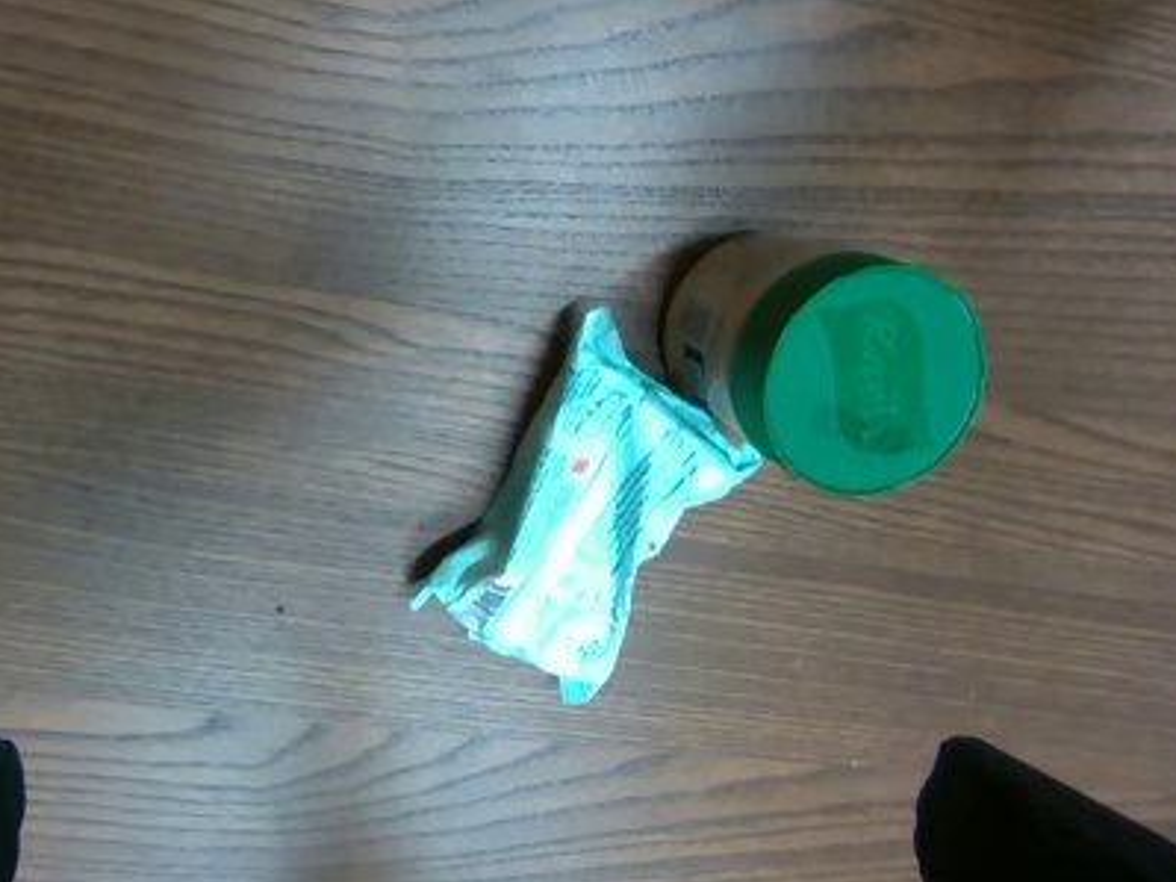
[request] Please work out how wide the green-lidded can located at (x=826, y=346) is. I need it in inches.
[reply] 2.3 inches wide.
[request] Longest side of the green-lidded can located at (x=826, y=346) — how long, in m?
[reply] I make the green-lidded can located at (x=826, y=346) about 0.095 meters.
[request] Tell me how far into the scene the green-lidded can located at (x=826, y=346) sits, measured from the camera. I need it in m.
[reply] 0.254 meters or so.
